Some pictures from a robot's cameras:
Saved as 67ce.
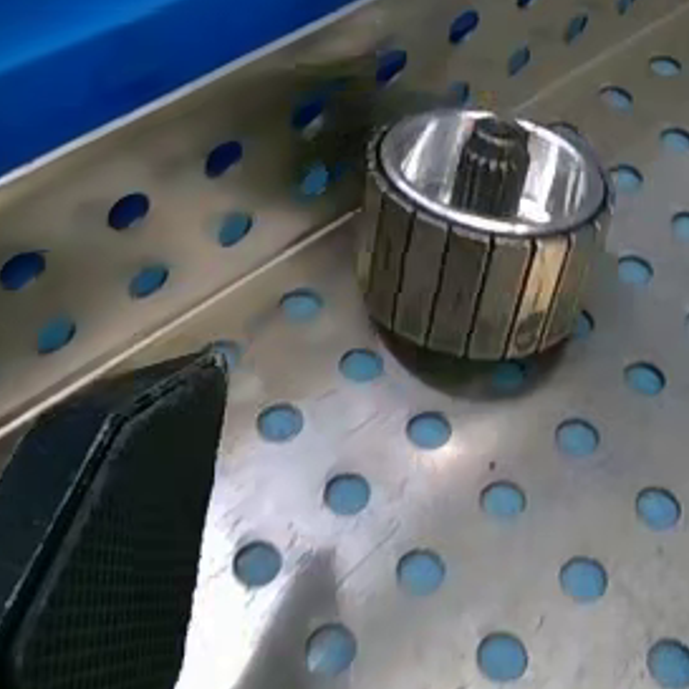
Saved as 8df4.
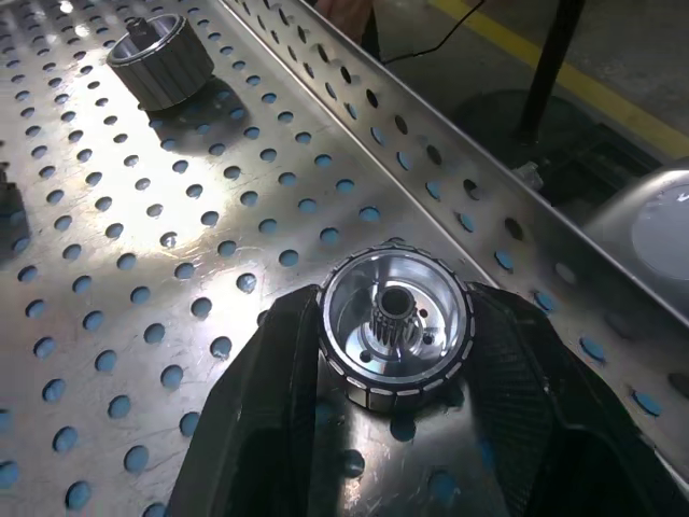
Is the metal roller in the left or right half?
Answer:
left
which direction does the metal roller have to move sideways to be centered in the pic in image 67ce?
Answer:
left
